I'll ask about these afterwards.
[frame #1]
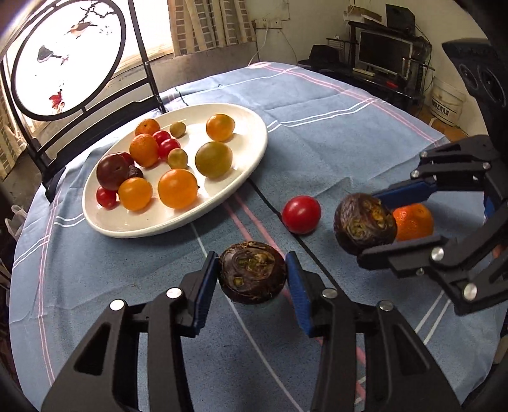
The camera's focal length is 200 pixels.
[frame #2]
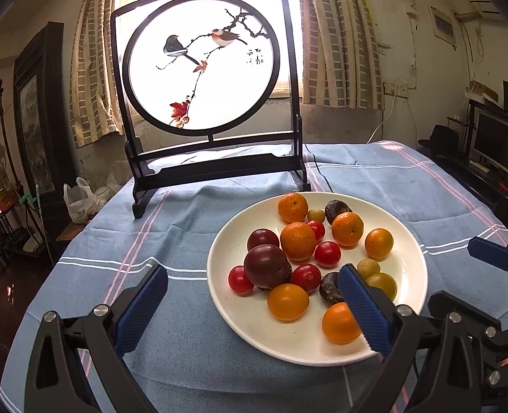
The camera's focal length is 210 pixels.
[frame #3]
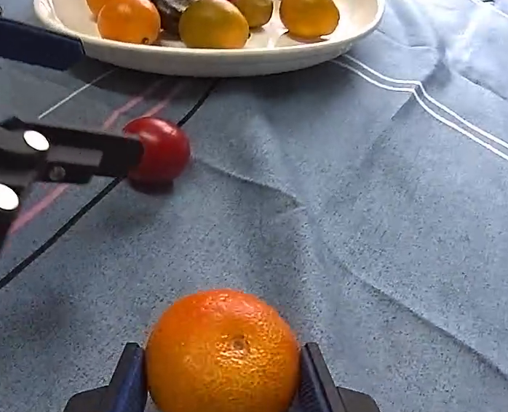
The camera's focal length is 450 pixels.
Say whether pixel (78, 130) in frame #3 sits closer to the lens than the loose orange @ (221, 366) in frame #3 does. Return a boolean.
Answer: False
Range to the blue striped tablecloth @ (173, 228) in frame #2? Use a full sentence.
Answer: From where the picture was taken, the blue striped tablecloth @ (173, 228) in frame #2 is about 31 cm away.
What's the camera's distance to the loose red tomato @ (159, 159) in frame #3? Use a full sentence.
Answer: Relative to the camera, the loose red tomato @ (159, 159) in frame #3 sits at a depth of 18 cm.
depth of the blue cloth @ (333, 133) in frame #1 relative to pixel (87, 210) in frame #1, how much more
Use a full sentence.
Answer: Compared with pixel (87, 210) in frame #1, the blue cloth @ (333, 133) in frame #1 is farther from the lens by 9 cm.
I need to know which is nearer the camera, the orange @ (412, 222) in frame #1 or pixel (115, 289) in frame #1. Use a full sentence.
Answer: Between the orange @ (412, 222) in frame #1 and pixel (115, 289) in frame #1, the one that comes first in depth is the orange @ (412, 222) in frame #1.
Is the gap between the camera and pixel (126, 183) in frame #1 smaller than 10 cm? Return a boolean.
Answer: False
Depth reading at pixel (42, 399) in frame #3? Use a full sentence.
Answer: In camera coordinates, pixel (42, 399) in frame #3 has a depth of 13 cm.
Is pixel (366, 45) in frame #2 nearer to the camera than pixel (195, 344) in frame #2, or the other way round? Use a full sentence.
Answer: Of pixel (195, 344) in frame #2 and pixel (366, 45) in frame #2, nearest the camera position is pixel (195, 344) in frame #2.
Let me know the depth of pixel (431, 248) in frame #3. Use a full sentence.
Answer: The depth of pixel (431, 248) in frame #3 is 19 cm.
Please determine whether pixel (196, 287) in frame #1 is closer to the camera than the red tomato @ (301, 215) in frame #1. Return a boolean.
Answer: True
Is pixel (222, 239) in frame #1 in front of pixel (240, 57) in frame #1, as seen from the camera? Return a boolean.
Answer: True
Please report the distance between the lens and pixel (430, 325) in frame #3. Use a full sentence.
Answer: The z-distance from the camera to pixel (430, 325) in frame #3 is 16 cm.
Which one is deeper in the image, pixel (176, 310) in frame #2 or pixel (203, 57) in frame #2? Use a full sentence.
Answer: Of the two, pixel (203, 57) in frame #2 and pixel (176, 310) in frame #2, the farther is pixel (203, 57) in frame #2.
